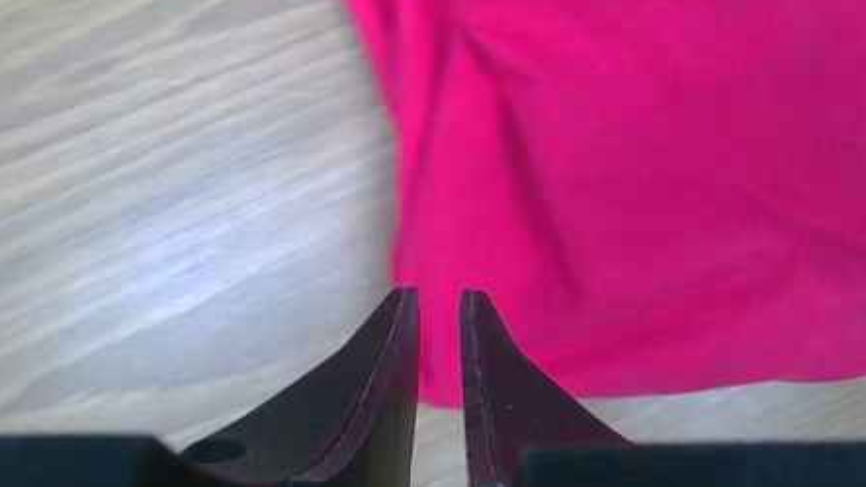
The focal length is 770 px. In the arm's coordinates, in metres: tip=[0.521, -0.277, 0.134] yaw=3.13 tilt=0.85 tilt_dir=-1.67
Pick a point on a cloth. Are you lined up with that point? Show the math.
Cloth: at (692, 12)
Spot straight below the gripper: (423, 263)
Offset right in the picture ~ 0.082 m
Offset up in the picture ~ 0.076 m
Picture right, in the arm's axes = (cos(yaw), sin(yaw)) = (cos(3.13), sin(3.13)) = (-1.000, 0.012)
Picture up, in the arm's axes = (-sin(yaw), cos(yaw)) = (-0.012, -1.000)
Move = offset right * picture right + offset up * picture up = 0.082 * (-1.000, 0.012) + 0.076 * (-0.012, -1.000) = (-0.083, -0.075) m
Goal = tip + move = (0.521, -0.277) + (-0.083, -0.075) = (0.438, -0.352) m
Length of the move = sqrt((-0.083)**2 + (-0.075)**2) = 0.112 m
Lined up (within 0.02 m)? 0.112 >= 0.02, so no
